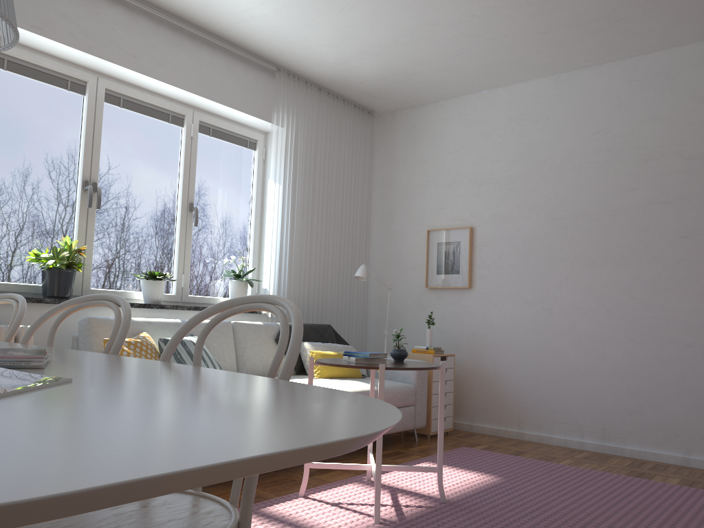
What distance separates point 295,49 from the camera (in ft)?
15.1

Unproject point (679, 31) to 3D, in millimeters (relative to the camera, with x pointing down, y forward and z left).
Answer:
(-1638, 4103, -2205)

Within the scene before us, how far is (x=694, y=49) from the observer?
4.26m

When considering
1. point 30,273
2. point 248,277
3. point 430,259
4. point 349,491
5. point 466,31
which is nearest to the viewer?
point 349,491

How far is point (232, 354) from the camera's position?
408 cm

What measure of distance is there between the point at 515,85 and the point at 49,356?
474 centimetres

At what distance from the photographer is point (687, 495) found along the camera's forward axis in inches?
129

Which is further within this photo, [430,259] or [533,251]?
[430,259]

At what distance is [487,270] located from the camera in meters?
5.11

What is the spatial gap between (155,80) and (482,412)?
140 inches

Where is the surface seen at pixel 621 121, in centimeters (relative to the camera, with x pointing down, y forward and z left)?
(-114, 453, -200)

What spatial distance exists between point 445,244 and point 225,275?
1.92 meters

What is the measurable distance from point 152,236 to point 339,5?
204cm

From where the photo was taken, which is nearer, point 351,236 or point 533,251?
point 533,251

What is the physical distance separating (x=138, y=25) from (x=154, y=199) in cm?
115

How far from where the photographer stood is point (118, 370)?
3.33ft

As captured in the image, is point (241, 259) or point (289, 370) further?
point (241, 259)

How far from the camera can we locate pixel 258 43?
179 inches

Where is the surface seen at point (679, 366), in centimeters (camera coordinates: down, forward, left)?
(62, 415, -223)

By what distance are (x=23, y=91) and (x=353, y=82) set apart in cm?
256

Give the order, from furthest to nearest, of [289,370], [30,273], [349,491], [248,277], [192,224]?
[248,277] → [192,224] → [30,273] → [349,491] → [289,370]

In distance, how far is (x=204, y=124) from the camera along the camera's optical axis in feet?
15.5

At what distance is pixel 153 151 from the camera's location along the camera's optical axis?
172 inches
